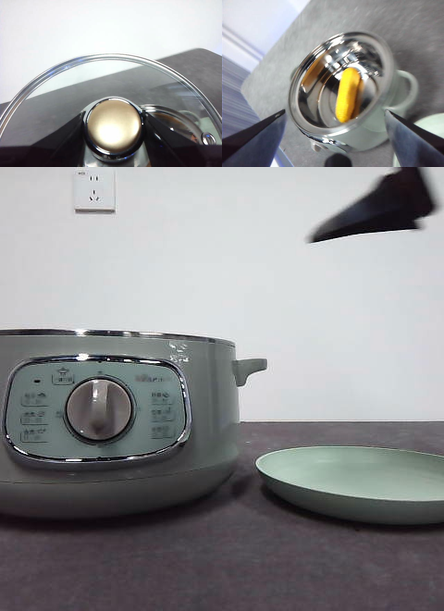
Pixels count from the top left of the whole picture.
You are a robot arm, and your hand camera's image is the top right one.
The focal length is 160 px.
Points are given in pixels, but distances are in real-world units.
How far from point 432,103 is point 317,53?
0.270m

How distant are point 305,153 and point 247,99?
1.480ft

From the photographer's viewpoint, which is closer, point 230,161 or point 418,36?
point 230,161

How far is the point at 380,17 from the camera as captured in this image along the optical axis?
519 millimetres

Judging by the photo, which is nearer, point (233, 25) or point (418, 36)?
point (418, 36)

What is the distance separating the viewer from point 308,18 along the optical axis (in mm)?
802

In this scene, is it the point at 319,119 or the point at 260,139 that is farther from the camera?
the point at 319,119

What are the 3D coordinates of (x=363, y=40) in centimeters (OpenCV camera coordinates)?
(5.8, -8.6, 32.1)

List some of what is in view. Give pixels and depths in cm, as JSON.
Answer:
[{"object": "open steamer", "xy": [360, 128], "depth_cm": 24.2}]

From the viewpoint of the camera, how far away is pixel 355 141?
0.267 m

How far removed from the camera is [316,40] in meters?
0.656

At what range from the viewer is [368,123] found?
0.242 meters

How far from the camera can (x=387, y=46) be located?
0.276 m

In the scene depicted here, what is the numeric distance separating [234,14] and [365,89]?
1002 millimetres

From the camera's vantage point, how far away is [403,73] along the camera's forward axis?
0.829 feet

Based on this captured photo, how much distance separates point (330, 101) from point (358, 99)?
7.4 centimetres

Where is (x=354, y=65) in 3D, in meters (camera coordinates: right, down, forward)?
(0.046, -0.044, 0.385)

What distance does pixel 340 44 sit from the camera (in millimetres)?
353
